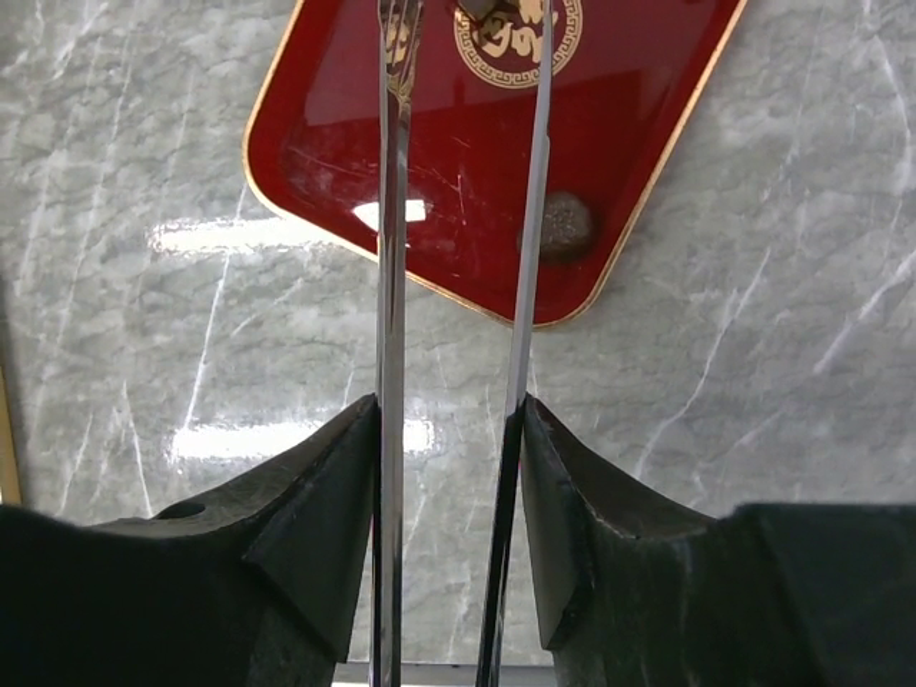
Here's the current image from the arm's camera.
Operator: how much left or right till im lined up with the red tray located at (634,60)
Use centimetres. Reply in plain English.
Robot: Seen from the wrist camera, the red tray is offset from the fingertips by 7.5 centimetres right.
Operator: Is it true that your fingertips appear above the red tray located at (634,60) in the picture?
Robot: No.
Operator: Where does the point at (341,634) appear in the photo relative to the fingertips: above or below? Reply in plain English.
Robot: The point at (341,634) appears below the fingertips in the photo.
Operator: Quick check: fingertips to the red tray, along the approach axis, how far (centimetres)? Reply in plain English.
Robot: Counting only the direction the gripper points, the red tray is ahead of the jaw tips by 16.5 centimetres.
